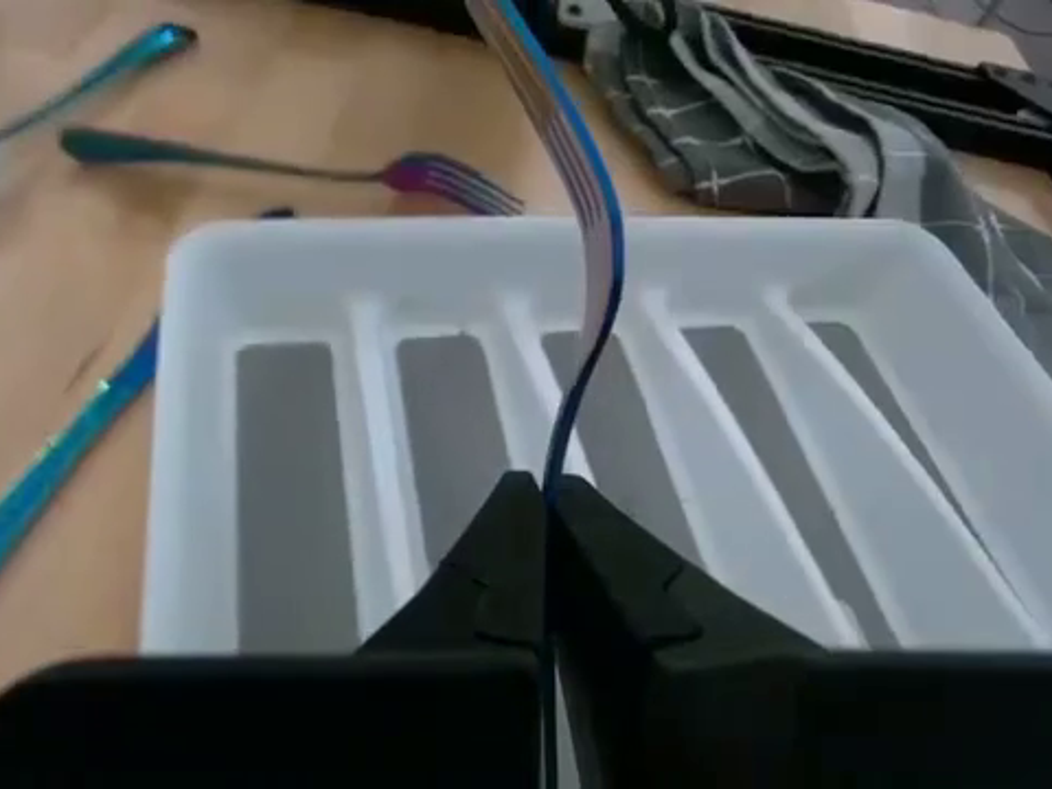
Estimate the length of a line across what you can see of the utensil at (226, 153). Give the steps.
True size ≈ 20.0 cm
Edge pixels: (62, 133), (504, 189)
Size in the image = √((504 − 62)² + (189 − 133)²) = 446 px
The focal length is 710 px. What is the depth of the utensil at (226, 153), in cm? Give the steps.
Depth = focal length × true size ÷ size in the image = 710 × 20.0 ÷ 446 = 31.8 cm
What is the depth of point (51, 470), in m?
0.231
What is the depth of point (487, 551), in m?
0.077
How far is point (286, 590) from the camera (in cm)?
21.6
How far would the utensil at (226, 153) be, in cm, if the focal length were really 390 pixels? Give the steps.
Depth = focal length × true size ÷ size in the image = 390 × 20.0 ÷ 446 = 17.5 cm
